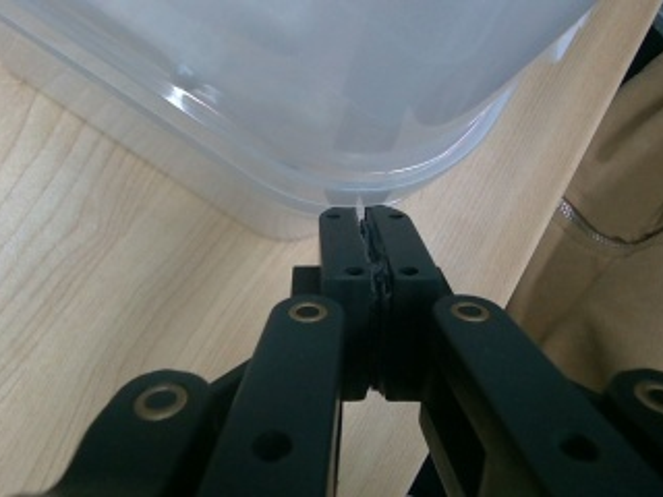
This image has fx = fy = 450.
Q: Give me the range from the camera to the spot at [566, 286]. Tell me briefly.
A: That's 0.268 m.
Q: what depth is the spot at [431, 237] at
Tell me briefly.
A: It's roughly 0.227 m from the lens.
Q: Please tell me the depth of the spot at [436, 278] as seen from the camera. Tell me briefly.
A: It's 0.086 m away.
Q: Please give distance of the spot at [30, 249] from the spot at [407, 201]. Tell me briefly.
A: Roughly 0.172 m in a straight line.
